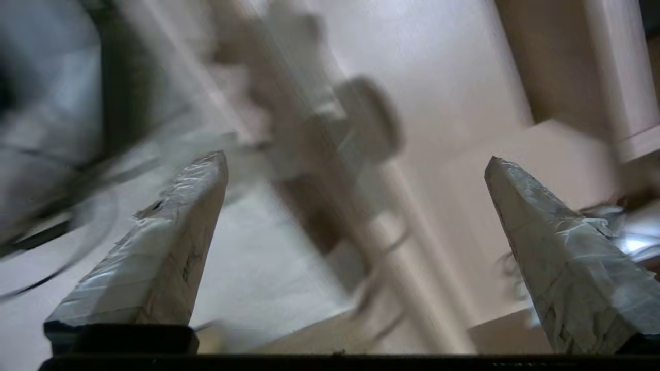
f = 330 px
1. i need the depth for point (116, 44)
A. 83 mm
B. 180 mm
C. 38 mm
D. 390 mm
D
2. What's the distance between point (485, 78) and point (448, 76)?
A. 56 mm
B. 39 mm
B
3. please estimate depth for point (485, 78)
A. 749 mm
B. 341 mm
B
